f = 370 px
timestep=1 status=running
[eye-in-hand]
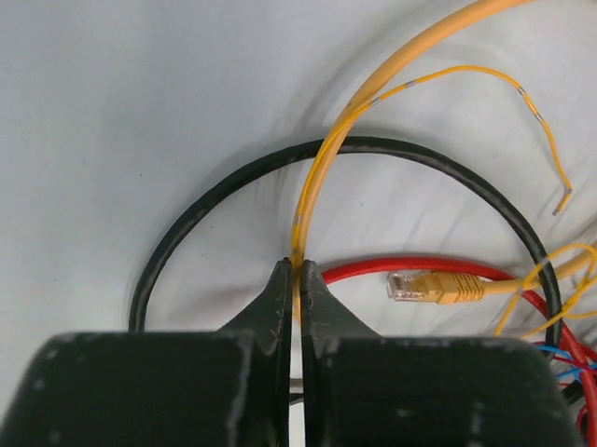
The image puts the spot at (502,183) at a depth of 0.16 metres.
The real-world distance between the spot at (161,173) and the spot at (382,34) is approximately 0.09 metres.
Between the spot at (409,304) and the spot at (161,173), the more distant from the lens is the spot at (409,304).
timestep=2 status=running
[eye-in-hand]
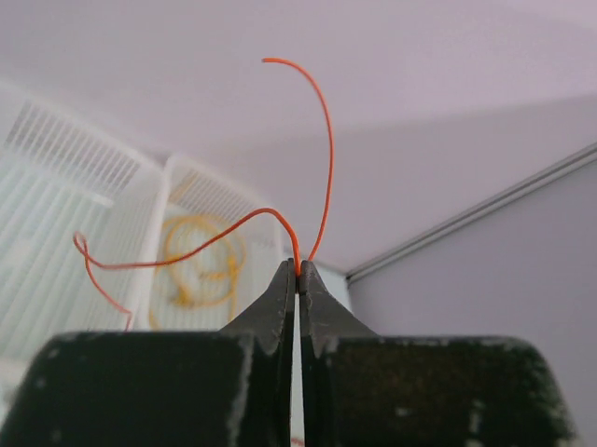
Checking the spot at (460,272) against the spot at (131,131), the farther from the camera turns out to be the spot at (460,272).
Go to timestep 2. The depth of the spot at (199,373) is 0.03 metres.
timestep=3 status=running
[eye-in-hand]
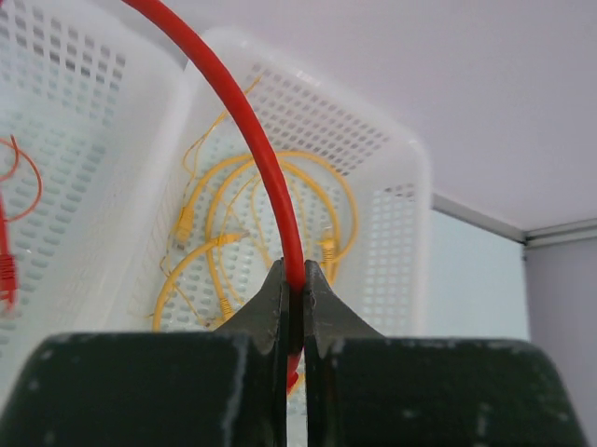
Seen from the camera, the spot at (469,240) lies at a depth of 0.58 metres.
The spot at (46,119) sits 0.29 metres from the camera.
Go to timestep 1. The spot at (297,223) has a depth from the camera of 0.14 metres.
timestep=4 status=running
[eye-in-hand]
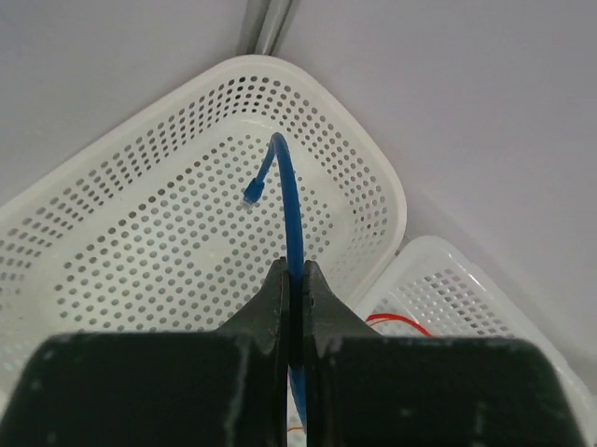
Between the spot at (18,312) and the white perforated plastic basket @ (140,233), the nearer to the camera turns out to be the spot at (18,312).
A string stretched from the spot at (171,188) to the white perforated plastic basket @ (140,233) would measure 0.05 metres.
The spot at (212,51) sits 0.33 metres from the camera.
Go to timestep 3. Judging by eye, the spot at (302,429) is 0.35 metres from the camera.
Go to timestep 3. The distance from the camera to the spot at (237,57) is 0.30 metres.
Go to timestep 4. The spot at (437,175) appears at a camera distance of 0.35 metres.
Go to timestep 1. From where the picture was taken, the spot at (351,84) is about 0.13 metres away.
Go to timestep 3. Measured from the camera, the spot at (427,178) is 0.39 metres away.
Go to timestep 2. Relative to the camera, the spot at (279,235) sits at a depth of 0.75 metres.
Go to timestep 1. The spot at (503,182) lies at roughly 0.16 metres from the camera.
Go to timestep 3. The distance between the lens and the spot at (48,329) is 0.26 metres.
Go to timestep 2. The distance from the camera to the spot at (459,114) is 0.67 metres.
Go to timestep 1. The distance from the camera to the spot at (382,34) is 0.12 metres.
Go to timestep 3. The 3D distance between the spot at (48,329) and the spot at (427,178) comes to 0.36 metres.
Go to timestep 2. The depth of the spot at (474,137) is 0.73 metres.
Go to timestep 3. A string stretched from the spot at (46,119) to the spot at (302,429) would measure 0.36 metres.
